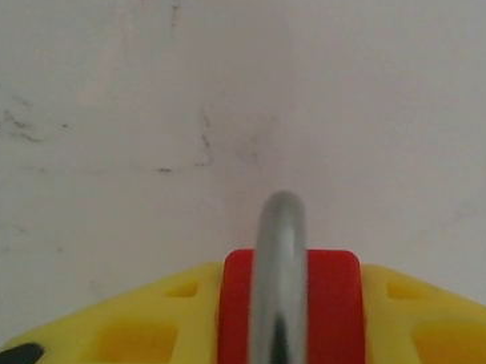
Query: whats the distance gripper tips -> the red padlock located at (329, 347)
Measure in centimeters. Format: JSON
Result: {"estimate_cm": 2.3}
